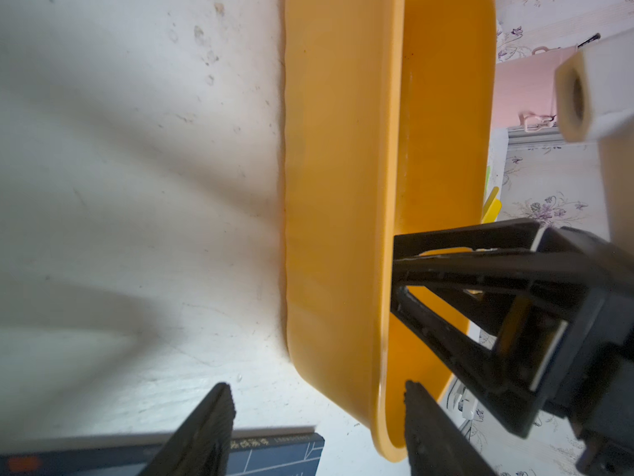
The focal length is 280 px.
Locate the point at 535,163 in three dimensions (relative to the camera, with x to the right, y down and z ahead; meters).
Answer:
(0.642, -0.206, 0.799)

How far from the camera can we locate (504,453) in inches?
27.53

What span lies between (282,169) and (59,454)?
124mm

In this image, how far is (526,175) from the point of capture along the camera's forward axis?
2.646ft

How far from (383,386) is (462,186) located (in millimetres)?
170

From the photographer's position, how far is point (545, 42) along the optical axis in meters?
0.551

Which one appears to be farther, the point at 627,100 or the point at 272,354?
the point at 272,354

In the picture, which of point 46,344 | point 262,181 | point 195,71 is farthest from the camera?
point 262,181

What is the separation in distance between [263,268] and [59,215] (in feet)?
0.253

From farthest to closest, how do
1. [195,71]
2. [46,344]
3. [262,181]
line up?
[262,181] → [195,71] → [46,344]

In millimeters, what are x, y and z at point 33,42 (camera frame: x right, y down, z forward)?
(-73, -47, 74)

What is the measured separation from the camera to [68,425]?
0.291 feet

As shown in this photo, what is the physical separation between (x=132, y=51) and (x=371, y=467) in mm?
331

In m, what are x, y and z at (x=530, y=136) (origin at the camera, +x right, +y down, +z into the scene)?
(0.623, -0.276, 0.794)

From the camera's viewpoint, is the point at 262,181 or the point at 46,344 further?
the point at 262,181

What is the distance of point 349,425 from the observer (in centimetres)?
22.1

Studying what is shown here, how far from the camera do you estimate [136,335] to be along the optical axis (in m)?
0.100

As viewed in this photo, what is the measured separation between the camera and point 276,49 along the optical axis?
0.427 ft

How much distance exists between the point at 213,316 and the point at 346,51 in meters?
0.111

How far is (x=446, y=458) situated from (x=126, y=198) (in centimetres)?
11.3

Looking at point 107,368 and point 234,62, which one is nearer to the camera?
point 107,368

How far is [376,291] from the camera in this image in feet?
0.320

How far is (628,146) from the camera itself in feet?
0.304
